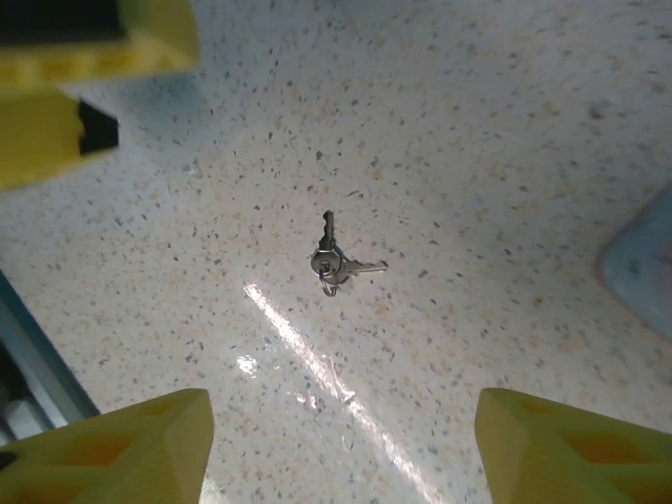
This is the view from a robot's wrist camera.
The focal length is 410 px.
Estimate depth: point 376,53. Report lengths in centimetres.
18.5 cm
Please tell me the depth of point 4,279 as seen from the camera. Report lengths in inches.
10.1 in
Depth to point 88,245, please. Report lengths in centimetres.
23.6 cm
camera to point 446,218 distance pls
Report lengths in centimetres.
17.6 cm
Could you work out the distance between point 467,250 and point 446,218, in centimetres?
1.6 cm
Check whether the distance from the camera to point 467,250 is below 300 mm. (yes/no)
yes
